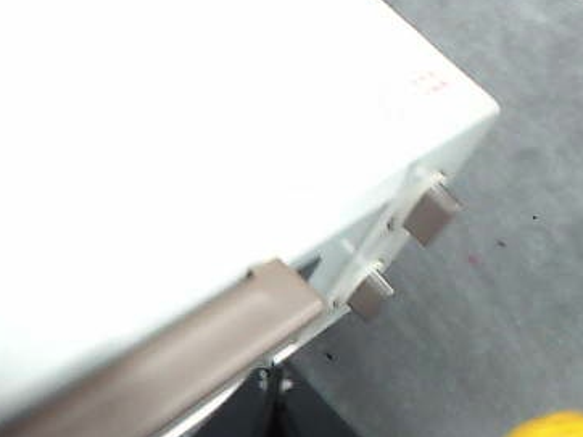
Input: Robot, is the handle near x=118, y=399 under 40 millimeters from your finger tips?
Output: no
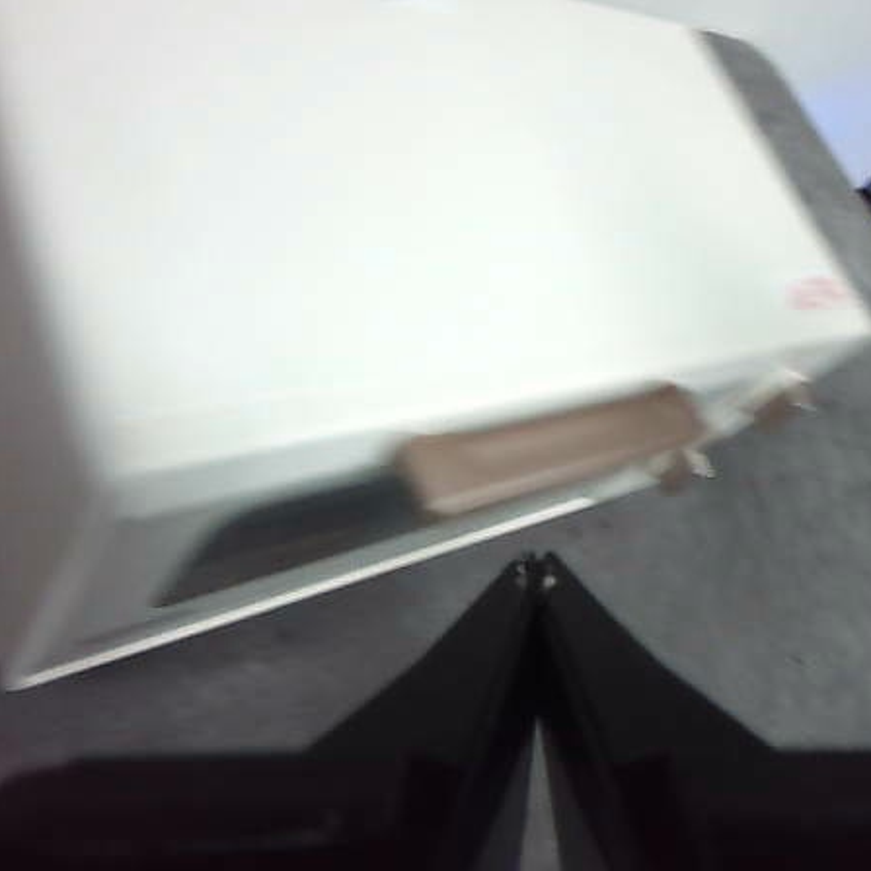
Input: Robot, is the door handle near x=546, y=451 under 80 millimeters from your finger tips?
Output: no
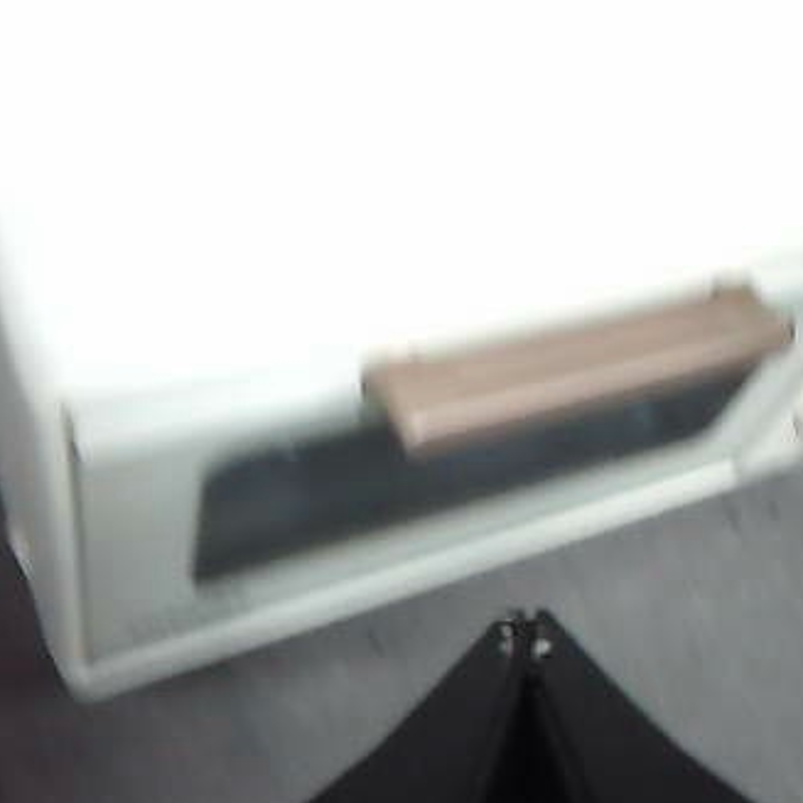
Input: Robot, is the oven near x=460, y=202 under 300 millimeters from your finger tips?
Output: yes
